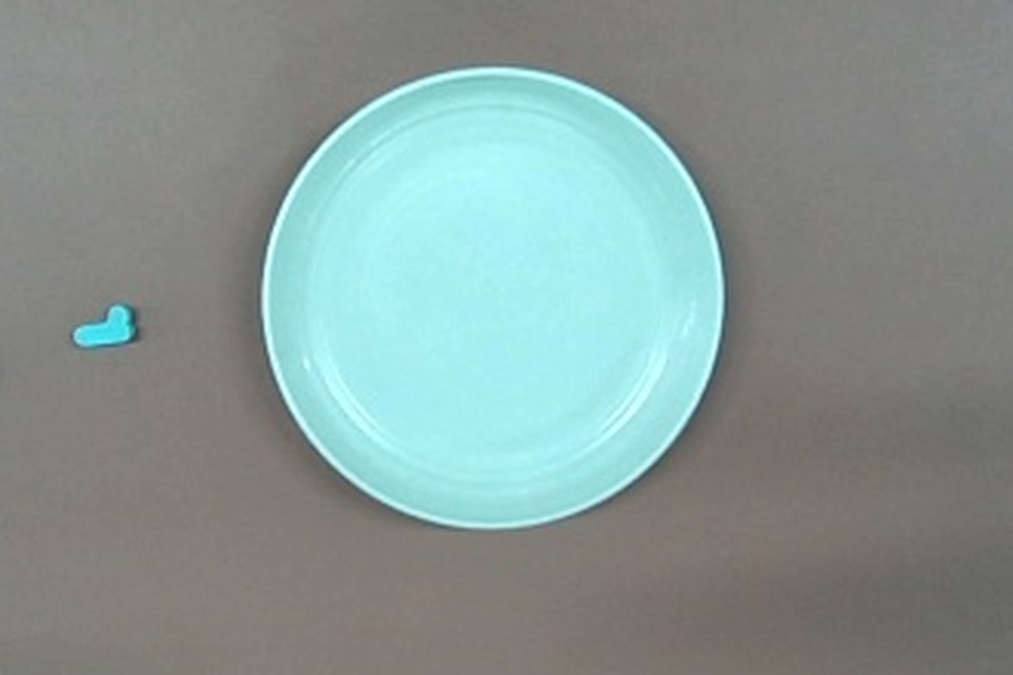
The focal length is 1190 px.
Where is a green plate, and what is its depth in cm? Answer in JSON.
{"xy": [492, 296], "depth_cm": 53.1}
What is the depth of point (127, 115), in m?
0.517
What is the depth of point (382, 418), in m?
0.542
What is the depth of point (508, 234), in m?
0.524
